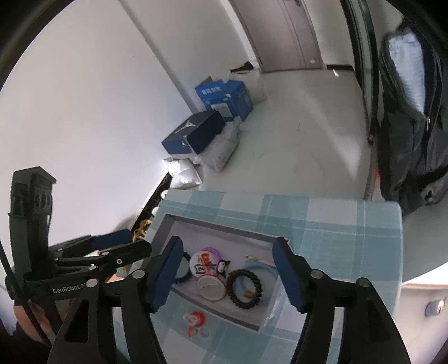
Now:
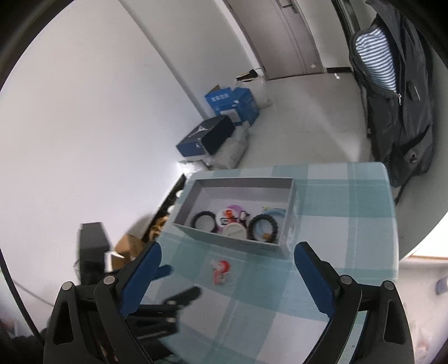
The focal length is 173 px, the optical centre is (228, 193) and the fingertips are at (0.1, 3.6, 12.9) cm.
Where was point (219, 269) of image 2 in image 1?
[193, 323]
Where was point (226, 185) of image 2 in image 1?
[203, 225]
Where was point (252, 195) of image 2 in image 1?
[234, 238]
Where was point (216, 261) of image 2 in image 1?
[190, 313]
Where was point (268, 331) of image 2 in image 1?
out of view
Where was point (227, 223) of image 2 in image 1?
[202, 272]
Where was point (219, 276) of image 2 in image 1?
[193, 330]
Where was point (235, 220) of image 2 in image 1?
[213, 267]
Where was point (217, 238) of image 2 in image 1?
[189, 297]
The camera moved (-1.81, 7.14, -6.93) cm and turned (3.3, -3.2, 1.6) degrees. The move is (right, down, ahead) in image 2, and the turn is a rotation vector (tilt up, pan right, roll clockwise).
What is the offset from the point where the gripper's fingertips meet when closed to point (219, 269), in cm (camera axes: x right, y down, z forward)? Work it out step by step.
In image 1: (193, 323)
Lens distortion: too large to triangulate
Depth by eye ~ 24.2 cm
Right of the camera ~ -1.4 cm
Down from the camera ~ 11.3 cm
Offset = (right, down, depth) - fingertips = (-1.4, 11.3, 24.2) - (0.1, 3.6, 12.9) = (-1.5, 7.7, 11.3) cm
Between the fingers? no
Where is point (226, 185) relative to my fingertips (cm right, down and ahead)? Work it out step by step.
In image 1: (203, 225)
Lens distortion: small
Corrected for the turn = (203, 225) rotated by (-3.3, 3.2, -1.6) degrees = (214, 236)
Disparity in y = 236 - 185 = 51 px
Pixels from centre = 236 - 193 = 43 px
Depth = (focal length * move down - pixels from centre * move ahead) / disparity = (173 * 7.14 - 43 * (-6.93)) / 51 = (1235.22 - (-297.99)) / 51 = 1533.21 / 51 = 30.1 cm
Right of the camera = (x - centre x) * depth / focal length = (226 - 228) * 30.1 / 173 = -0.3 cm
Down from the camera = (y - centre y) * depth / focal length = (185 - 193) * 30.1 / 173 = -1.4 cm
Offset = (right, down, depth) - fingertips = (-0.3, -1.4, 30.1) - (0.1, 3.6, 12.9) = (-0.4, -5.0, 17.2) cm
Between the fingers? no
